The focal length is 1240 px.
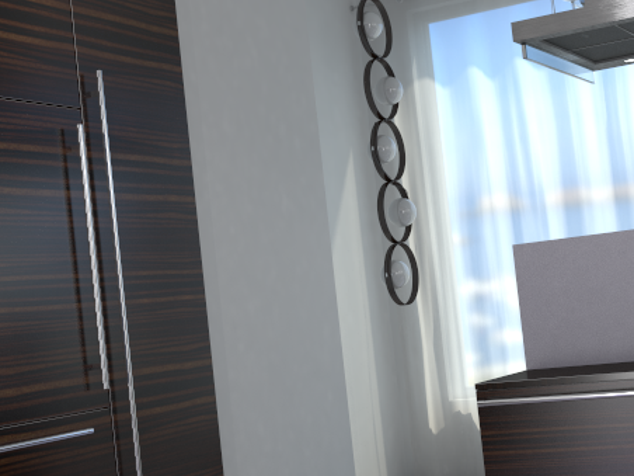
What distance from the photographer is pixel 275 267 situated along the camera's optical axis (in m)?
5.28

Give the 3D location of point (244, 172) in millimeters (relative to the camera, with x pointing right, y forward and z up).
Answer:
(-295, 5168, 272)

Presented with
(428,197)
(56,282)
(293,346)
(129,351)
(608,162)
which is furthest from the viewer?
(428,197)

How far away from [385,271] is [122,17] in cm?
257

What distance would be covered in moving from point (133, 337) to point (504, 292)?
369 cm

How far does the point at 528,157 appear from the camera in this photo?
24.6 ft

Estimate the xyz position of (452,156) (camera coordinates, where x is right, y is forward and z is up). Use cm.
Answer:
(84, 769, 50)

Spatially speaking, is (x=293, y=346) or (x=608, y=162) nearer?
(x=293, y=346)

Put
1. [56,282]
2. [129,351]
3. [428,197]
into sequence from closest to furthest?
[56,282], [129,351], [428,197]

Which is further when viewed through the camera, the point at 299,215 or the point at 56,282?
the point at 299,215

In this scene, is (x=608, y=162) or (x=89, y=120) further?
(x=608, y=162)

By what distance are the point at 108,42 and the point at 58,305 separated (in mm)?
980

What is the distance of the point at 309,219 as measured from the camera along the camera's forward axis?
5.57 m

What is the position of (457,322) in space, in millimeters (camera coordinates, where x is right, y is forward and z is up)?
(881, 7721, -526)

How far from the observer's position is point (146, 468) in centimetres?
430

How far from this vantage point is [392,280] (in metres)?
6.62

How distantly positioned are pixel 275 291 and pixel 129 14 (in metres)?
1.35

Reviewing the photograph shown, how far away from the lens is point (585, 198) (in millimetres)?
7308

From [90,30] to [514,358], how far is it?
402 centimetres

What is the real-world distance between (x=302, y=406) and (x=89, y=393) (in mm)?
1418

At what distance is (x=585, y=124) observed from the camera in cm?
731

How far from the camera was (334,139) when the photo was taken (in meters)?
7.67

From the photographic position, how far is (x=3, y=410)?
3767 millimetres
